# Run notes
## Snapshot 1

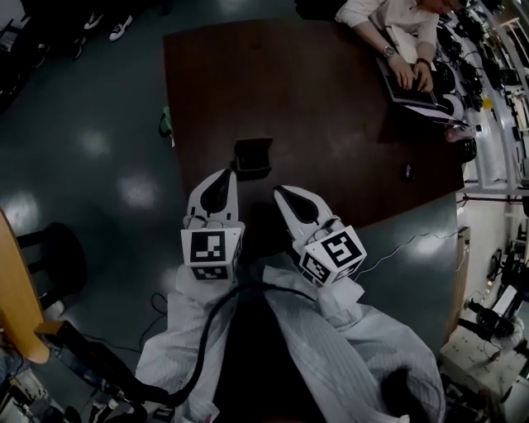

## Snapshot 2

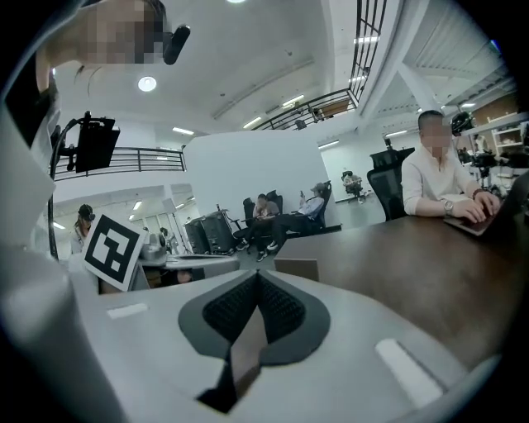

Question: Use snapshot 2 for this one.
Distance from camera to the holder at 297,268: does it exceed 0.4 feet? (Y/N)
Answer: Y

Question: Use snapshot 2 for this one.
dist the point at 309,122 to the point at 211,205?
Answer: Roughly 13.8 feet

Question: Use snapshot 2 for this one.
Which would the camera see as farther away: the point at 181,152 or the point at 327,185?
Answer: The point at 181,152

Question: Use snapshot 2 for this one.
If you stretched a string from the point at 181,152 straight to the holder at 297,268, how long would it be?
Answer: Roughly 17.1 feet

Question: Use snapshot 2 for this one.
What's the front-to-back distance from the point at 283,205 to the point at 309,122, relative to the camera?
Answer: Roughly 3.6 feet

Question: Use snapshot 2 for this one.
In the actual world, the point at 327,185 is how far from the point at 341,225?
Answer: Roughly 3.5 feet

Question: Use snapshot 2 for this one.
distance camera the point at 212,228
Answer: Roughly 9.4 feet

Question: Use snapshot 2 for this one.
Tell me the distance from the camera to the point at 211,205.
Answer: Roughly 11.1 feet

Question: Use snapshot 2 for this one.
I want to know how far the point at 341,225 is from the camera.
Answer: Roughly 8.2 feet

